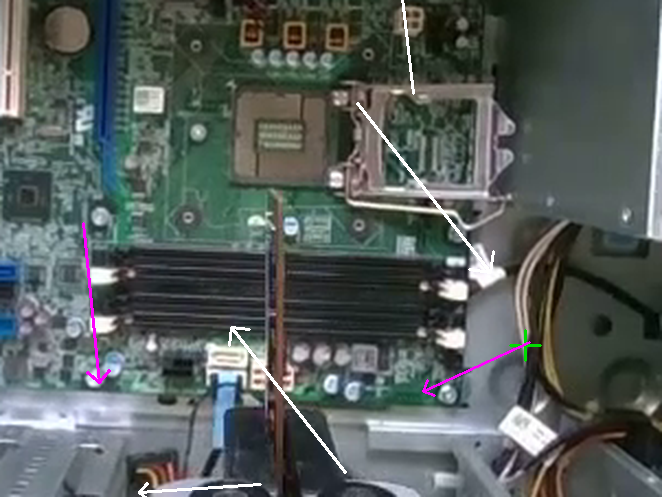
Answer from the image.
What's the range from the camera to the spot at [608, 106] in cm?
27.6 cm.
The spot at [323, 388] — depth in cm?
39.1 cm.
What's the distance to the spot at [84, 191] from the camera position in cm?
37.0 cm.
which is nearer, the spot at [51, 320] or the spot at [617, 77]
The spot at [617, 77].
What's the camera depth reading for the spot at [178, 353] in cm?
38.1 cm.
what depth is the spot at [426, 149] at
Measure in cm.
38.5 cm.
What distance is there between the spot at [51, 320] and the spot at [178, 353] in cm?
5.9 cm.
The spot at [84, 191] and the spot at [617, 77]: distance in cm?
21.9 cm.
